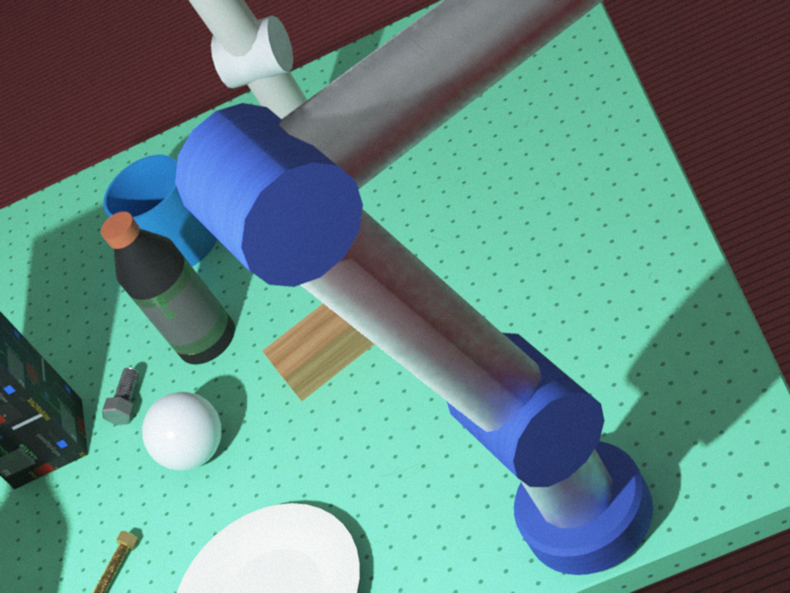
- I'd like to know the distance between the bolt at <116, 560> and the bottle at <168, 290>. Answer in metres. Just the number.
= 0.23
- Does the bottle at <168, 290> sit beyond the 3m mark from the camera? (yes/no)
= no
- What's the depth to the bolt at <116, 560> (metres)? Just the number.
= 1.37
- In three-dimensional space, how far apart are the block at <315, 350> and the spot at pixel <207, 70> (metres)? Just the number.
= 1.57
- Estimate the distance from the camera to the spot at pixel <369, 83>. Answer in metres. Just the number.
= 0.92
